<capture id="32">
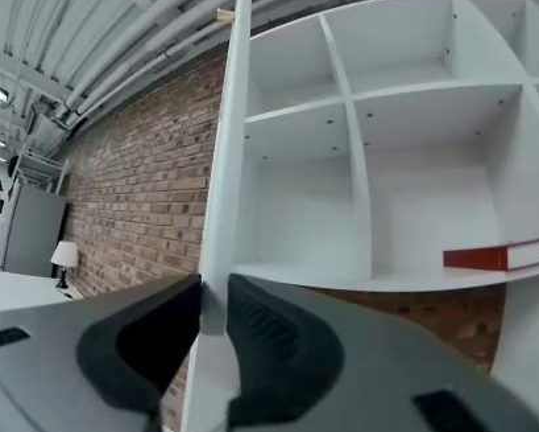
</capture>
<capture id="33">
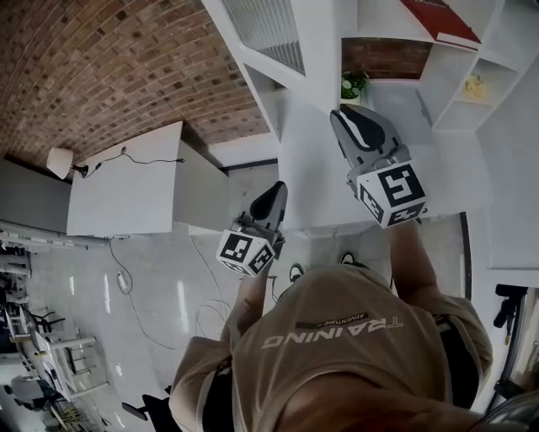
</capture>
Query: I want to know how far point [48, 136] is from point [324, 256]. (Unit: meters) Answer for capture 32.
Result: 4.303
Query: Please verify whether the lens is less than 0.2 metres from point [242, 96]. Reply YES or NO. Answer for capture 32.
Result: YES.
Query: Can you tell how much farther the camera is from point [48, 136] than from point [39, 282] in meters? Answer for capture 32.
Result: 0.998
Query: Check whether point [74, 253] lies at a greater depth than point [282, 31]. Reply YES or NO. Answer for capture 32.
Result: YES.
